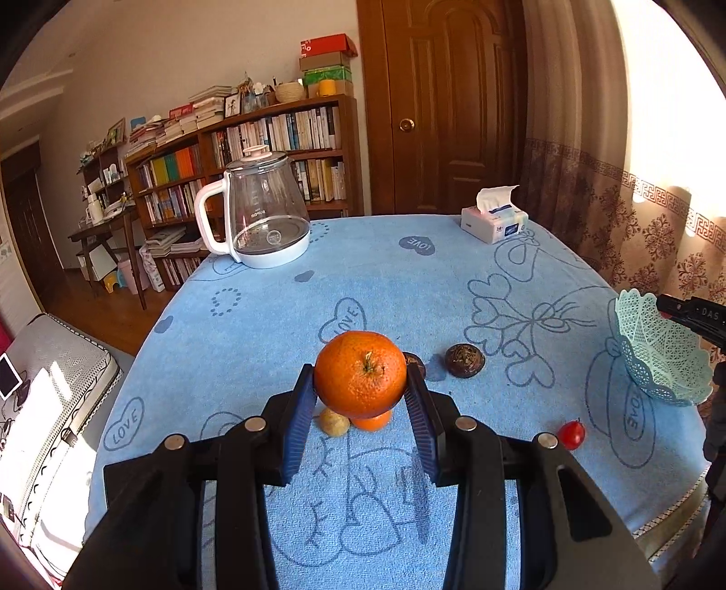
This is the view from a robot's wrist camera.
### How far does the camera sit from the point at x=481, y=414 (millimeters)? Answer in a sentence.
From where the picture was taken, the point at x=481, y=414 is about 229 millimeters away.

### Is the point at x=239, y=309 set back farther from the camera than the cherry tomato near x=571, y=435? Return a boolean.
True

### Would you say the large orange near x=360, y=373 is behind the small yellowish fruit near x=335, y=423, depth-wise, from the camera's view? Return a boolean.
False

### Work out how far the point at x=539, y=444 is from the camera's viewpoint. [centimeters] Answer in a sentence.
The range from the camera to the point at x=539, y=444 is 6.1 centimeters.

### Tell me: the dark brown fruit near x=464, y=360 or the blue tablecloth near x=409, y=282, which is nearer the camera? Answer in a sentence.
Comparing the dark brown fruit near x=464, y=360 and the blue tablecloth near x=409, y=282, the smaller distance from the camera belongs to the dark brown fruit.

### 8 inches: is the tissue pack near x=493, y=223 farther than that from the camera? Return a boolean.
True

